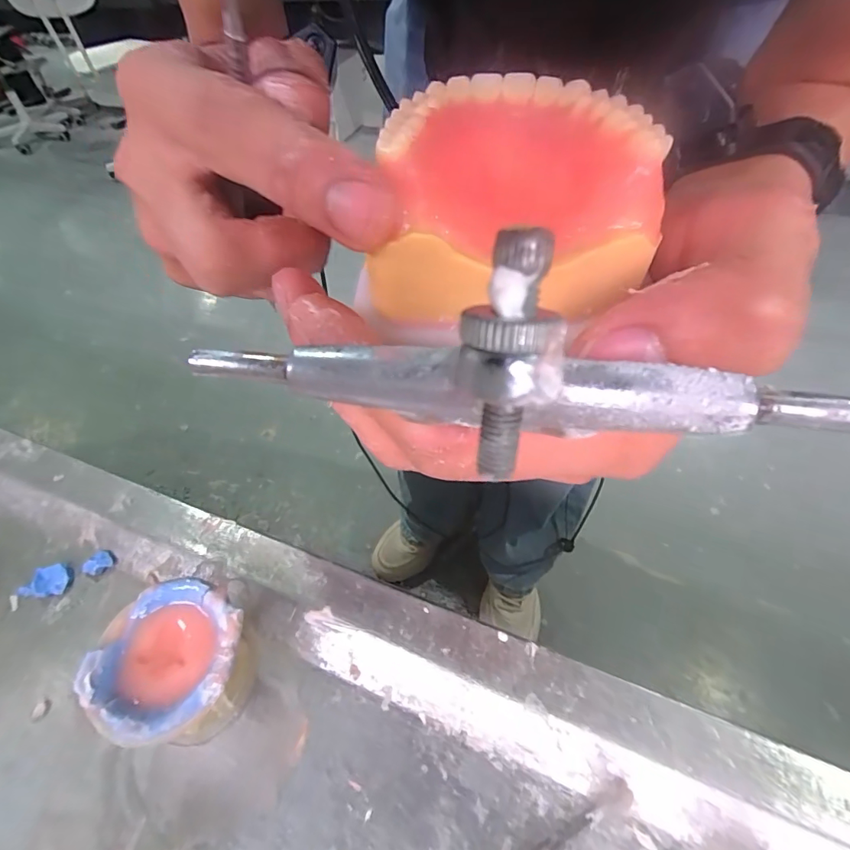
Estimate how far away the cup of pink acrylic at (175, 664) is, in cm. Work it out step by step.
Edges: (75, 676), (255, 676)
True size ≈ 6.1 cm
Apparent size = 255 - 75 = 180 px
Focal length ≈ 450 px
Depth = focal length * true size / apparent size = 450 * 6.1 / 180 = 15.2 cm
